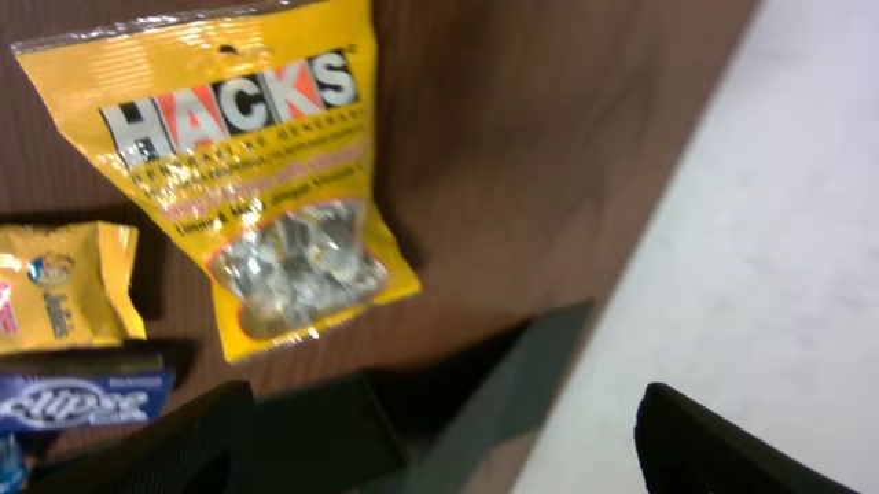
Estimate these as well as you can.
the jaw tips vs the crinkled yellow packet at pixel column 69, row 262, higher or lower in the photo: lower
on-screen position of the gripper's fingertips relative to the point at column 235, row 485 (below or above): above
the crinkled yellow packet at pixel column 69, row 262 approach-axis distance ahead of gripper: 8.1cm
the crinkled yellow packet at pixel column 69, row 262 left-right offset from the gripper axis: 14.6cm left
